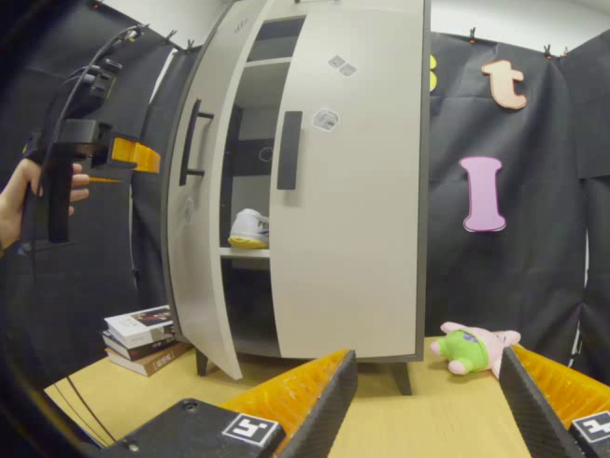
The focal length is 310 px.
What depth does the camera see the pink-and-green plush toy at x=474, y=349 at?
57.4cm.

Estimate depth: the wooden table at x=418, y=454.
Estimated at 31.4cm.

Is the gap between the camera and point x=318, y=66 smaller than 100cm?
yes

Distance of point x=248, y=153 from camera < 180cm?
yes

